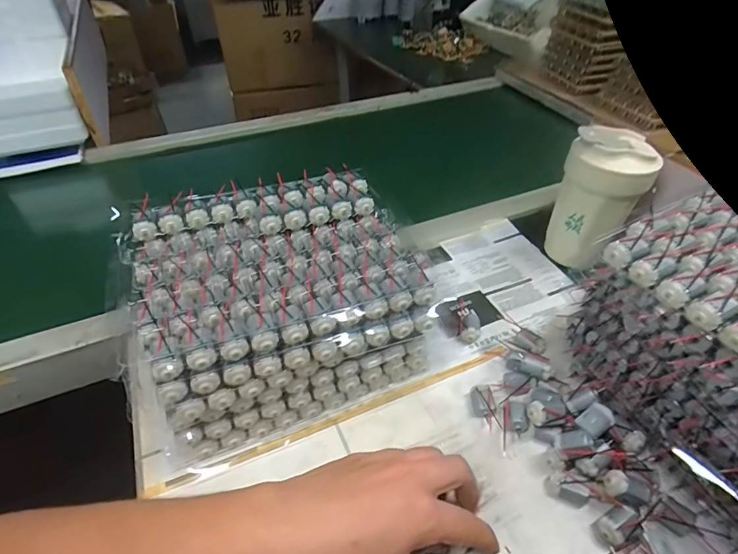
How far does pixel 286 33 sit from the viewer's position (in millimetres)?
1829

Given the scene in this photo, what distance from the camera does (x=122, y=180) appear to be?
0.750 m

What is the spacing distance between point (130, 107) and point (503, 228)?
1.476m

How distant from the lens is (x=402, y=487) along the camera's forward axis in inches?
10.31

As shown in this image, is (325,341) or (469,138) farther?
(469,138)

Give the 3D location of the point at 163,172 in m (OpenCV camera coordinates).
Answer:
(-0.375, -0.190, 0.782)

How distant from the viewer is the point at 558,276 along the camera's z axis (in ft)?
1.693

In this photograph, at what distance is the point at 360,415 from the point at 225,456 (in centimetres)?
11.8

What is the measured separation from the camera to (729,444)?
0.288 m

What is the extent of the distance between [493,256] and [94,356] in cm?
47.1

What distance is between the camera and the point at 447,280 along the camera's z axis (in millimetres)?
513

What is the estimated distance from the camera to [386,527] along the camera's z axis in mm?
244

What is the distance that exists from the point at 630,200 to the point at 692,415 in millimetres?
231

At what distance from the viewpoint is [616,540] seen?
30.0cm

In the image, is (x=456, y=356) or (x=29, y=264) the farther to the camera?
(x=29, y=264)

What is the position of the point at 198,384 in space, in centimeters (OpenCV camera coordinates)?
(-12.0, 7.5, 30.3)

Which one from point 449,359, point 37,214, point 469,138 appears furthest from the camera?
point 469,138

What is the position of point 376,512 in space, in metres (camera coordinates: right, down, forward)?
(0.004, 0.136, 0.249)

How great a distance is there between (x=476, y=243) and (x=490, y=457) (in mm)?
288

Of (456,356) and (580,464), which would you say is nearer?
(580,464)

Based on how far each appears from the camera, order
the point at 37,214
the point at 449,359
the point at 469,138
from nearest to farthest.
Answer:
the point at 449,359, the point at 37,214, the point at 469,138

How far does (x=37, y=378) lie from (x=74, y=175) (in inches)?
17.15

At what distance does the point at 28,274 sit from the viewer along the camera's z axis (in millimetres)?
762
